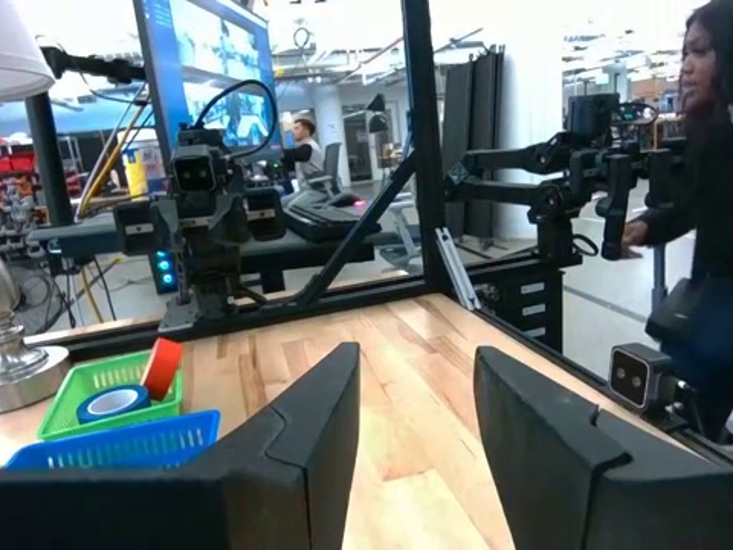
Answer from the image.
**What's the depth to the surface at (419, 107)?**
0.704m from the camera.

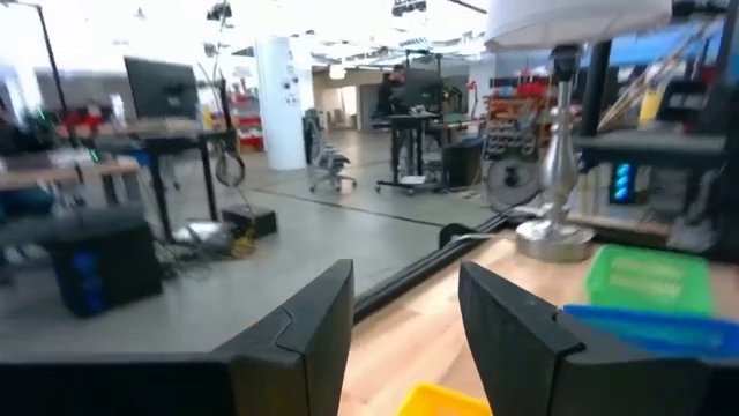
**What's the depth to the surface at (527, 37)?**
0.597m from the camera.

